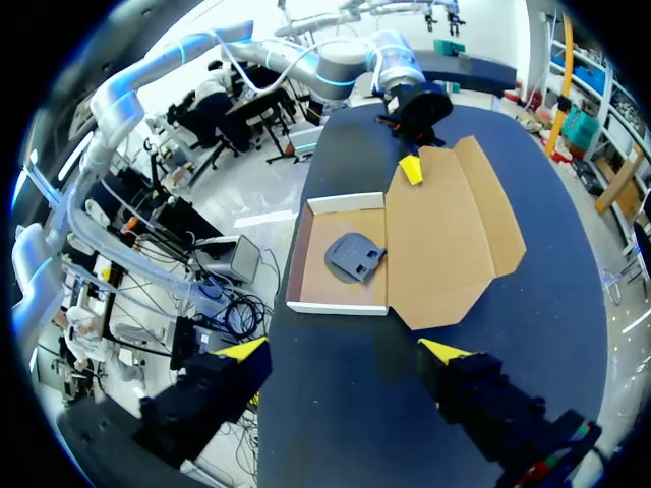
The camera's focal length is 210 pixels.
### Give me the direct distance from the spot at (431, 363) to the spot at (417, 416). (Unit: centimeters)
About 22.7 centimeters

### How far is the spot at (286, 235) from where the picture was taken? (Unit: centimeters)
About 139.3 centimeters

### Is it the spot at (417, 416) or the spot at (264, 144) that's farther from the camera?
The spot at (264, 144)

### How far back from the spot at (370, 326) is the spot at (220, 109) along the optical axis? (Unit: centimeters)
About 115.0 centimeters

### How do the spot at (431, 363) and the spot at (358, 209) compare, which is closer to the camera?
The spot at (431, 363)

